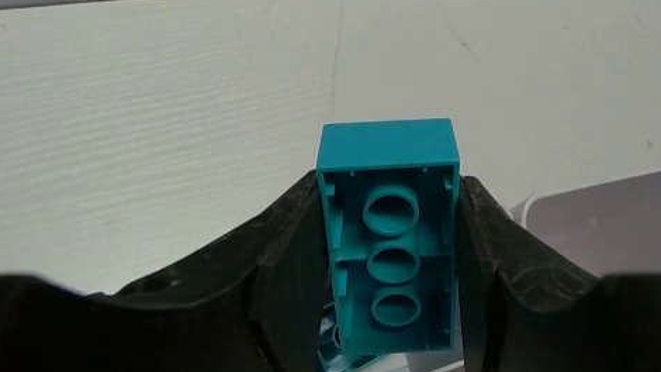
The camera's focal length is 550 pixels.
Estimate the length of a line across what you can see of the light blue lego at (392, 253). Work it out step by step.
Real size ≈ 6.2 cm
Edge pixels: (385, 121), (398, 350)
Size in the image = √((398 − 385)² + (350 − 121)²) = 229 px
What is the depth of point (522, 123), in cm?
39.1
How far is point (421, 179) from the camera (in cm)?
13.2
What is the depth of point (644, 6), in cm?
51.0
